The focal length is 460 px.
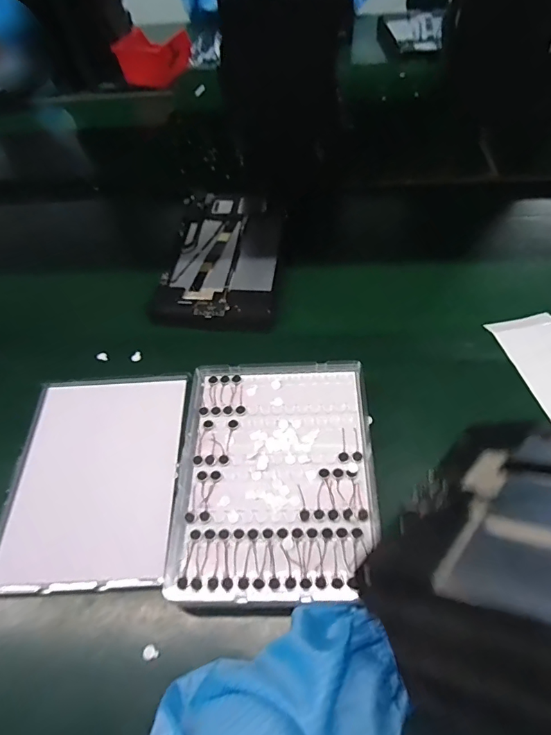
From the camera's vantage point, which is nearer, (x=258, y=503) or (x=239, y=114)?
(x=258, y=503)

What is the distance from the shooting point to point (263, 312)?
538 mm

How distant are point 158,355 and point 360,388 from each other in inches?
9.46

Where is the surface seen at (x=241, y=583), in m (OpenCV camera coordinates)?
(-0.026, 0.166, 0.352)

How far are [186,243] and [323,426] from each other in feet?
1.12

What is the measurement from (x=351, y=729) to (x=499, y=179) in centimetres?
69.1

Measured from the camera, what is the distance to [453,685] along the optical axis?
210 mm

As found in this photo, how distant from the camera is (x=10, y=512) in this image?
0.43m

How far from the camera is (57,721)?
13.76 inches

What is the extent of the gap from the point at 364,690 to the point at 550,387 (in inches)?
13.50

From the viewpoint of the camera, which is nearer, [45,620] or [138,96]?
[45,620]

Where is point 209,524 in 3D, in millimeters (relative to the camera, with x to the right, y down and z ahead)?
(-55, 131, 382)

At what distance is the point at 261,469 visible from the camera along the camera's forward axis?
0.41m

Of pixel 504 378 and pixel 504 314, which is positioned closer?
pixel 504 378

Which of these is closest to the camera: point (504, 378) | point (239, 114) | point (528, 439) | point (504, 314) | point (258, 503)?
point (528, 439)

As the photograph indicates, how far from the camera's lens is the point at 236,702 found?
0.31m

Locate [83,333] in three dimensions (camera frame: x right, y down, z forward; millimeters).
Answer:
(-232, -41, 555)

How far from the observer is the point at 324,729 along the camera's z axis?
0.885 ft

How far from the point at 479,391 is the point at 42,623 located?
0.46m

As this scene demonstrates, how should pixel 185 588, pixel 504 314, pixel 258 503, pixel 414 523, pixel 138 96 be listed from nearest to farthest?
pixel 414 523, pixel 185 588, pixel 258 503, pixel 504 314, pixel 138 96

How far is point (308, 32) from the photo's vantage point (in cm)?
58.9

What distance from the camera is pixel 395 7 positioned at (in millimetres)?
1301

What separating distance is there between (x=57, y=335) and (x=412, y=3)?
1.39 m
